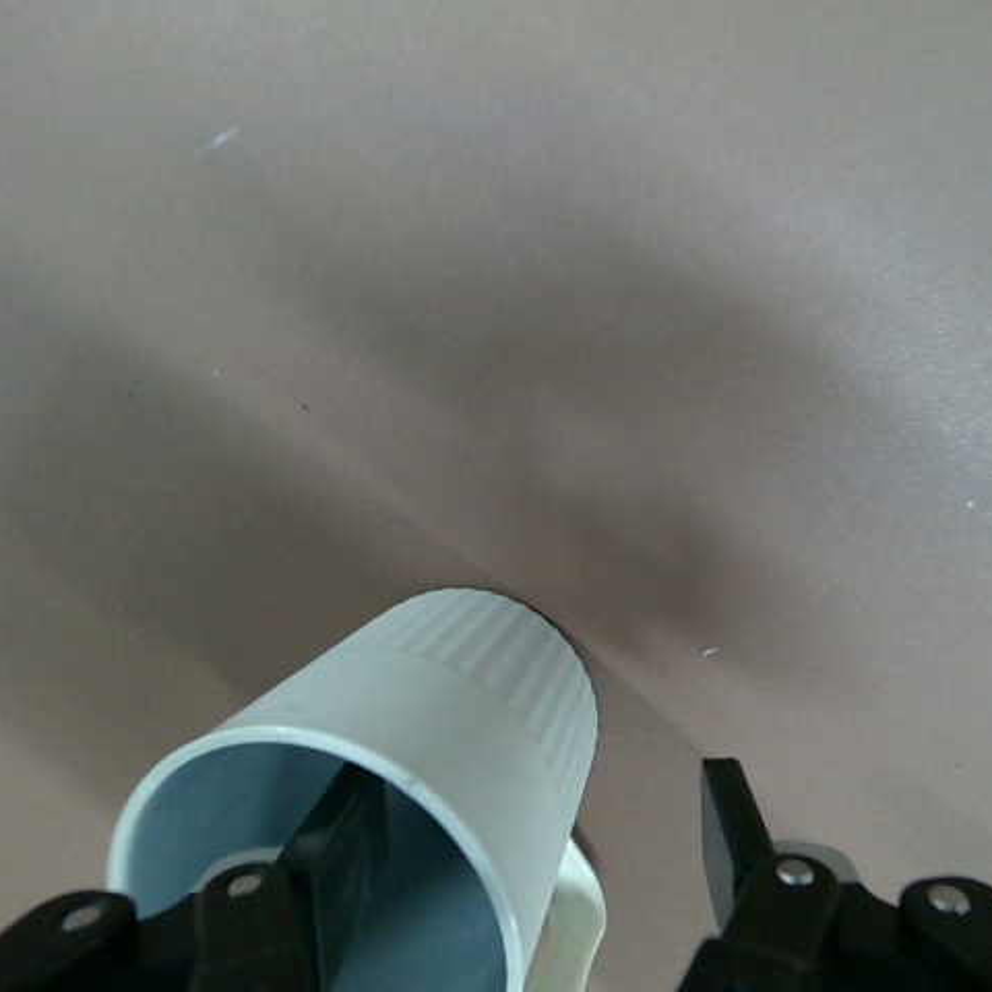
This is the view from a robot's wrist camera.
TCP to the handle, side/vertical/depth components (inches)? Answer: right 0.2 / down 2.9 / forward 2.5
Find the gripper-frame vertical offset from the pointing axis to the cup. I need it in inches. Answer: up 0.8
The cup is on the left or the right of the end effector? Answer: left
